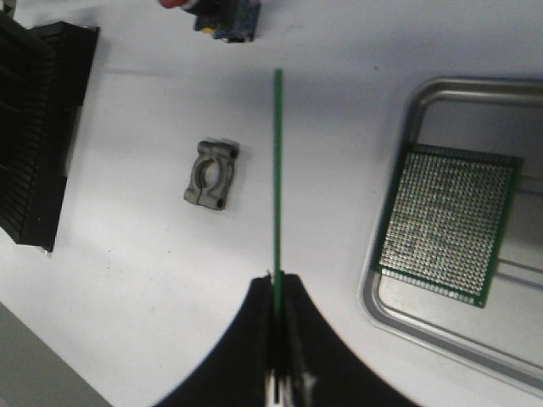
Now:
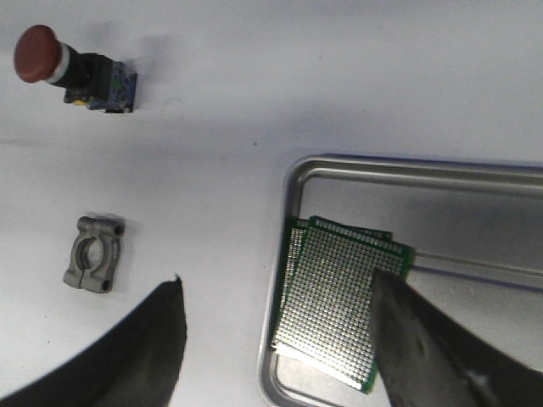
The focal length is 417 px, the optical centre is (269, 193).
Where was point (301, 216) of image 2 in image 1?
[419, 141]
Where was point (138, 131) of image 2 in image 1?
[257, 60]
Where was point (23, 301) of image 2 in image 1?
[148, 214]
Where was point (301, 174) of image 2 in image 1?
[425, 97]
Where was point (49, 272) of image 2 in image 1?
[171, 190]
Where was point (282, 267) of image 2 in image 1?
[393, 191]
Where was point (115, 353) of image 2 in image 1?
on the gripper
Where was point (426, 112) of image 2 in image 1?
out of view
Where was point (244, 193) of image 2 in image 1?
[358, 119]
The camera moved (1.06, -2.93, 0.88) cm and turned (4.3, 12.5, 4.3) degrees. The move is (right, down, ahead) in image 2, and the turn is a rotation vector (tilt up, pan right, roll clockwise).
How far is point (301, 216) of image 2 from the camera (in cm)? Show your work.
In image 1: (419, 141)
Lens distortion: small
With the camera's turn undone = (419, 141) rotated by (-4.3, -12.5, -4.3) degrees = (319, 167)
Shift in y = 167 − 216 = -49 px
Pixels from centre = 167 − 193 = -26 px
Depth = (focal length × move down − pixels from centre × move ahead) / shift = (417 × (-2.93) − (-26) × 0.88) / (-49) = (-1221.81 − (-22.88)) / (-49) = -1198.93 / (-49) = 24.5 cm
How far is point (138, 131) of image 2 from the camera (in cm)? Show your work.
In image 1: (257, 60)
Lens distortion: small
With the camera's turn undone = (257, 60) rotated by (-4.3, -12.5, -4.3) degrees = (156, 95)
Shift in y = 95 − 131 = -36 px
Pixels from centre = 95 − 193 = -98 px
Depth = (focal length × move down − pixels from centre × move ahead) / shift = (417 × (-2.93) − (-98) × 0.88) / (-36) = (-1221.81 − (-86.24)) / (-36) = -1135.57 / (-36) = 31.5 cm
